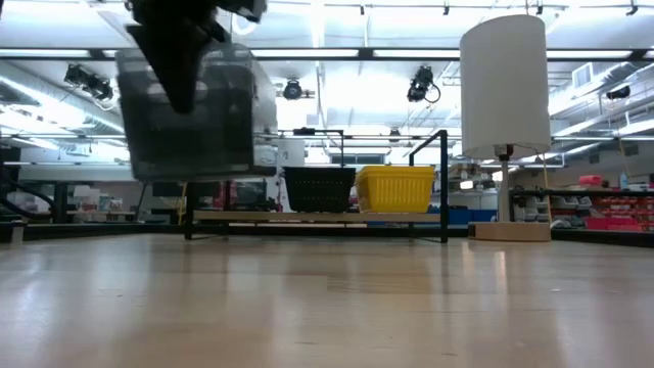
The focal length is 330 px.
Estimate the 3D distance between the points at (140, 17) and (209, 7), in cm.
7.2
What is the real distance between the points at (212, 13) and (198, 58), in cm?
4.8
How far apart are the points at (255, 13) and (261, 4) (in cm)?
1.3
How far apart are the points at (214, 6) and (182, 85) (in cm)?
8.8
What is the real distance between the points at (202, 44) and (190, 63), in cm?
2.2
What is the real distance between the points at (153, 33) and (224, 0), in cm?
6.8
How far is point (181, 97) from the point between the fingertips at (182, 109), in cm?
1.4
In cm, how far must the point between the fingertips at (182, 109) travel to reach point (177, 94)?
1.6
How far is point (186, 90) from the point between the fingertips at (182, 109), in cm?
2.0
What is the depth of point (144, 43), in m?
0.290
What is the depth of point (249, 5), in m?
0.289
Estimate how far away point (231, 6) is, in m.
0.311
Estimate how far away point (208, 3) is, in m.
0.320
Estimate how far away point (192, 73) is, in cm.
32.0
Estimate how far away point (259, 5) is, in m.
0.309
